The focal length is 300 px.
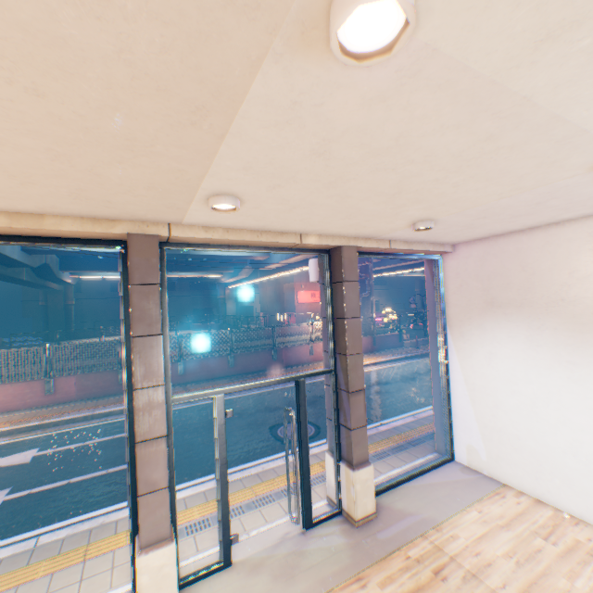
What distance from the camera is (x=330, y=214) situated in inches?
135

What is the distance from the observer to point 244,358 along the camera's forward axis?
14758 mm

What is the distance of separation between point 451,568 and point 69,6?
577cm

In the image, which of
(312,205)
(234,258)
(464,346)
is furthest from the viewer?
(234,258)

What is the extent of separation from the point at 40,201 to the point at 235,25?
8.35ft

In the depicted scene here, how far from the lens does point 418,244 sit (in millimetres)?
5461

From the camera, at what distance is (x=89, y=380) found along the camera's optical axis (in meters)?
11.8

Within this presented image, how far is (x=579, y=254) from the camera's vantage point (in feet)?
14.0

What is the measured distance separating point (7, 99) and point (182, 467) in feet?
24.0

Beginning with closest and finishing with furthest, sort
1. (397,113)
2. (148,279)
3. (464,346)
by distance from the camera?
(397,113) → (148,279) → (464,346)

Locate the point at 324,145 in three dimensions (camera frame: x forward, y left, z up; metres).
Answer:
(1.91, -0.18, 0.97)

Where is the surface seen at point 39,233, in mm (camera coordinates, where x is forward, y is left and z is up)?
(3084, 2674, 651)

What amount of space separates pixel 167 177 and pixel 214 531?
16.4ft

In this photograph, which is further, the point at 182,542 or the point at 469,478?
the point at 469,478

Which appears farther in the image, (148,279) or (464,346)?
(464,346)

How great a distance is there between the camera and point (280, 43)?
3.75 feet

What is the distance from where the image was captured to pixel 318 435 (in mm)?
7973

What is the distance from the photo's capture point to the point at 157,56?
1176 mm

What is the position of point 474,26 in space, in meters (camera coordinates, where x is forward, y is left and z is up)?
(1.11, -0.67, 1.01)

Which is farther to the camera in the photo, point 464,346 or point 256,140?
point 464,346

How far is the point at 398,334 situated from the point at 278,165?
19312 mm

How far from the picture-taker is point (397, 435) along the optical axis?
24.0 feet

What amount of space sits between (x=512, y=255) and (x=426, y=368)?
36.3 ft
